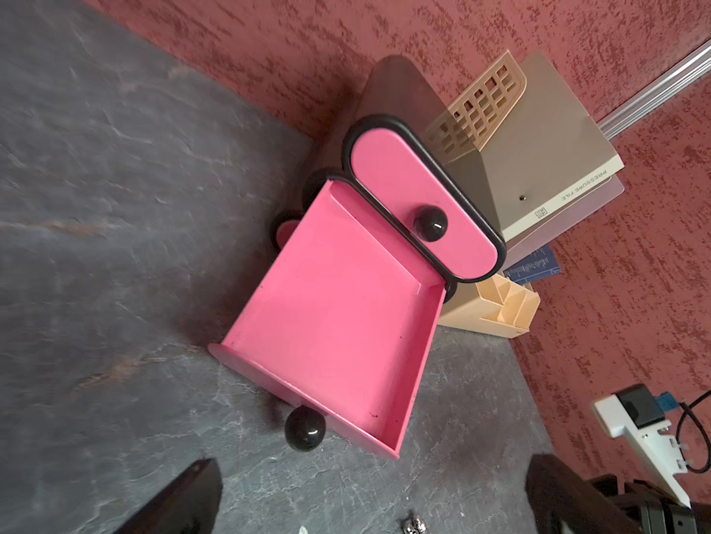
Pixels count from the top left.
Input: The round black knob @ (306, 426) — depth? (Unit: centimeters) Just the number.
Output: 23.8
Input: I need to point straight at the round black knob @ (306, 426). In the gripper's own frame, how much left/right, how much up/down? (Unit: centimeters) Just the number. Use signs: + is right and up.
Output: -5.0, -10.3
